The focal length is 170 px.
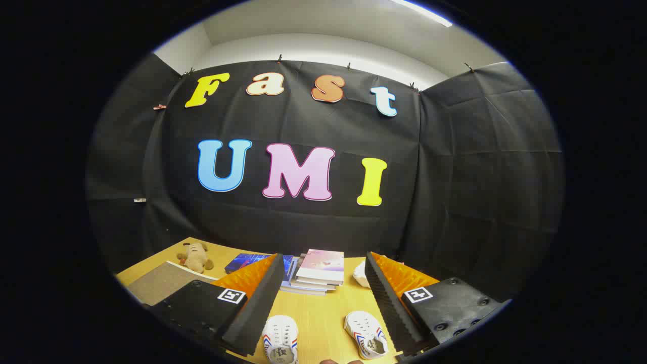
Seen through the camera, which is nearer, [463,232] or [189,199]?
[463,232]

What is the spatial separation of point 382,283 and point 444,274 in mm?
1011

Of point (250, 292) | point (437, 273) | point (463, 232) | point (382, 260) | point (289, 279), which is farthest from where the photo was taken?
point (437, 273)

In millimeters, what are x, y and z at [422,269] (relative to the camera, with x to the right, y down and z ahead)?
(623, 608, 837)

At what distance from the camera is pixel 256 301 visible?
0.063 metres

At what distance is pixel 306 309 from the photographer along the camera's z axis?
15.04 inches

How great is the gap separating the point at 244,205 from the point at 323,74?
1045 mm

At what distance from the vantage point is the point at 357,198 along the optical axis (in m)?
0.929

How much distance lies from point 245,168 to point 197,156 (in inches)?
13.40

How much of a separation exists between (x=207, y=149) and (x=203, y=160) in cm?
7.5

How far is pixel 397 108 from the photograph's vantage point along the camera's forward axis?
951mm

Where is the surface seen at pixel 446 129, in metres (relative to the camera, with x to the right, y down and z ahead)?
(0.767, -0.437, 0.807)

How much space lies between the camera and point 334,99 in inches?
34.36

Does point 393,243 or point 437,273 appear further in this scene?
point 393,243

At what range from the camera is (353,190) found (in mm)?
919

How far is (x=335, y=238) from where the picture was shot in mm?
915

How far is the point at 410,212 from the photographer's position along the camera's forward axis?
1018mm

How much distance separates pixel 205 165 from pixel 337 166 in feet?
2.478

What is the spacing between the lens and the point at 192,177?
737mm

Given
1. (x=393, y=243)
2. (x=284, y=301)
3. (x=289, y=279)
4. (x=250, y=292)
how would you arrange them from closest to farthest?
(x=250, y=292) < (x=284, y=301) < (x=289, y=279) < (x=393, y=243)

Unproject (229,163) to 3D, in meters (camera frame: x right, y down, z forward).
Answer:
(-0.533, -0.155, 0.774)

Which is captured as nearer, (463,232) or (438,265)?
(463,232)

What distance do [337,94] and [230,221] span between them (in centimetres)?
106.7
